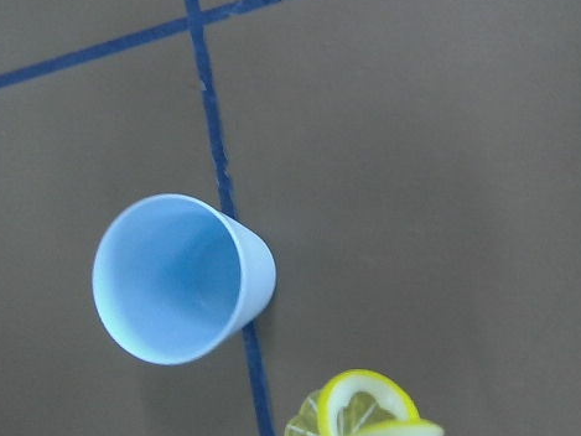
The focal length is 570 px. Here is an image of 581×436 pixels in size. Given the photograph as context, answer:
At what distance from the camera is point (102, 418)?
1.195 feet

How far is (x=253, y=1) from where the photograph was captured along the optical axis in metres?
0.363

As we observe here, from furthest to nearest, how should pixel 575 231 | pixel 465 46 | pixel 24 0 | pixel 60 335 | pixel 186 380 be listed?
1. pixel 24 0
2. pixel 60 335
3. pixel 186 380
4. pixel 465 46
5. pixel 575 231

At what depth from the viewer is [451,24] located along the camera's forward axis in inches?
12.92

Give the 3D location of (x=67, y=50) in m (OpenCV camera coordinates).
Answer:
(-0.153, -0.116, 0.397)

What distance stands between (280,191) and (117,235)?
10.3cm

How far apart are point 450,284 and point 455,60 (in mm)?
130

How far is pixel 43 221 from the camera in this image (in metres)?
0.389

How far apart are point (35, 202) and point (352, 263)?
0.714 ft

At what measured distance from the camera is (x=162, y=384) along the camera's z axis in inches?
14.00

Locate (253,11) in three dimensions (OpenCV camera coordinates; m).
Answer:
(-0.024, -0.132, 0.363)

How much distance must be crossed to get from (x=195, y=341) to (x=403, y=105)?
176mm

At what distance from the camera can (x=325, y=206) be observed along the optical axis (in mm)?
339

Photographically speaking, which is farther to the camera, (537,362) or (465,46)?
(465,46)

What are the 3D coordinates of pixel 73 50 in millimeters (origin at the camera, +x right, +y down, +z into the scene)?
(-148, -115, 396)

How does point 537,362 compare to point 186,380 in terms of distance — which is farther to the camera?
point 186,380

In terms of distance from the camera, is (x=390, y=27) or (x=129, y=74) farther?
(x=129, y=74)

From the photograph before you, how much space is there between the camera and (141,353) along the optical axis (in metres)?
0.278

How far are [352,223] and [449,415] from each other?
0.117 metres

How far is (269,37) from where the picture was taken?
35.8cm

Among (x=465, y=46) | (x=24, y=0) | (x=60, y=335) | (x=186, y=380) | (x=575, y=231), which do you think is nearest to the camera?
(x=575, y=231)

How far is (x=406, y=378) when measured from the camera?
31.8 cm

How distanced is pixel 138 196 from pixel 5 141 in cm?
11.0
